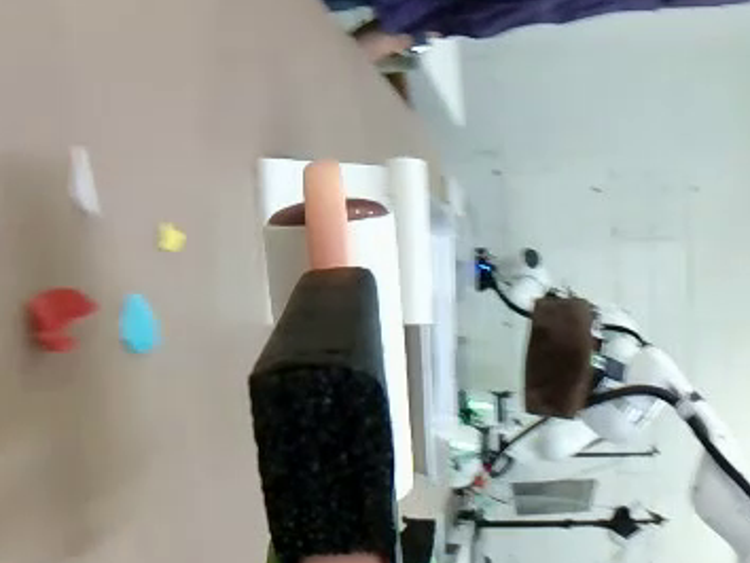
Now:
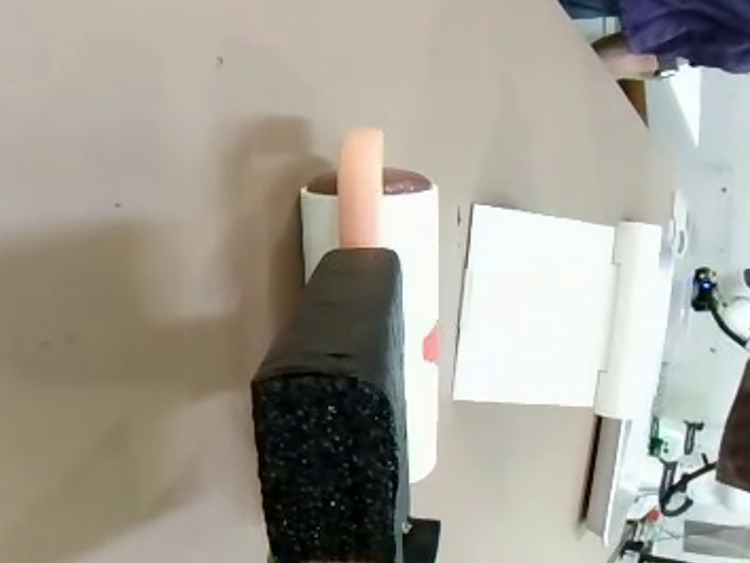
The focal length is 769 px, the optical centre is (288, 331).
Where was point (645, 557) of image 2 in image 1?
[480, 523]
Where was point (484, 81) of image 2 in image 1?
[260, 55]
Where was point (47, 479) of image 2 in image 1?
out of view
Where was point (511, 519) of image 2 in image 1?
hidden
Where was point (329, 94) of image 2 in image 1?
[141, 57]
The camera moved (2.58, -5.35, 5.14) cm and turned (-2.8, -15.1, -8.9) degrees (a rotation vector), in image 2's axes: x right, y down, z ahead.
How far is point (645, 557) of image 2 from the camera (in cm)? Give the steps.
Match in image 1: (480, 523)
Lens distortion: too large to triangulate
Estimated depth ~ 252.6 cm
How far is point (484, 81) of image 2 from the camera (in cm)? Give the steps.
Match in image 1: (260, 55)
Lens distortion: too large to triangulate
Estimated depth ~ 38.9 cm
